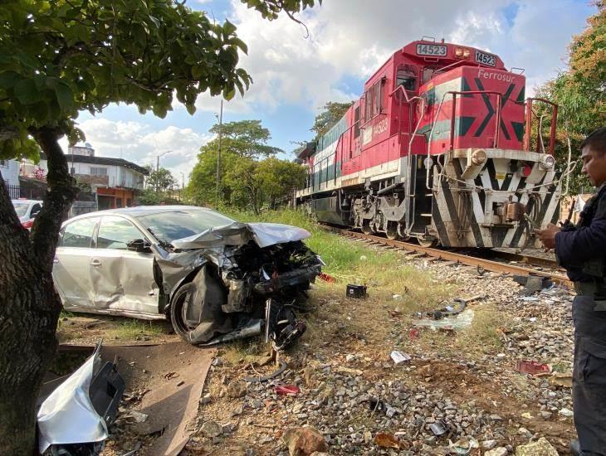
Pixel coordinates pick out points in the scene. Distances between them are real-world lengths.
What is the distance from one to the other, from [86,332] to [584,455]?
15.6ft

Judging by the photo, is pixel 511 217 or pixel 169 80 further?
pixel 511 217

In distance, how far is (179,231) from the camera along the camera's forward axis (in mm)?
4832

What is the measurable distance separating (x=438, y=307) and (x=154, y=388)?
3.46m

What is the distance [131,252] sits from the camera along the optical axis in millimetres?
4656

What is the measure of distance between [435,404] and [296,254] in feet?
8.28

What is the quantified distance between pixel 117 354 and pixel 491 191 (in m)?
6.51

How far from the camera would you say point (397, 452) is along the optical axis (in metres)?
2.48

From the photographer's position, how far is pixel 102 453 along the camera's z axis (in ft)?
8.89

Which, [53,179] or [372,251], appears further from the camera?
[372,251]

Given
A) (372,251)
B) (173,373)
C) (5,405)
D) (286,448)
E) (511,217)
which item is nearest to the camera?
(5,405)

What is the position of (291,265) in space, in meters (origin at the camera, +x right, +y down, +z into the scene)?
(-0.13, 0.43, 4.82)

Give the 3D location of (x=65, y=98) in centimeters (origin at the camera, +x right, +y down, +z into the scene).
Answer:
(-77, -42, 136)

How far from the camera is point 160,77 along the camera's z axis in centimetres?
227

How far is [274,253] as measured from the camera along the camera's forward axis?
4.79 meters

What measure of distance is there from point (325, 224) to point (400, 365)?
17.3 metres

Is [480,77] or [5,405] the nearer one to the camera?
[5,405]

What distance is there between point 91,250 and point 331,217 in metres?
11.9

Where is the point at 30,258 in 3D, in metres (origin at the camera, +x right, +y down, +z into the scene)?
(-1.29, 0.14, 1.98)

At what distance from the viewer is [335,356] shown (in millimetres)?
3824

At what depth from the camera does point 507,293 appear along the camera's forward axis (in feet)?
18.8

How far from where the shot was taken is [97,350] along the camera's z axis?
2.94 metres

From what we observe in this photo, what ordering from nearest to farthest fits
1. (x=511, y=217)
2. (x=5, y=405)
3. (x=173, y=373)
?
(x=5, y=405), (x=173, y=373), (x=511, y=217)
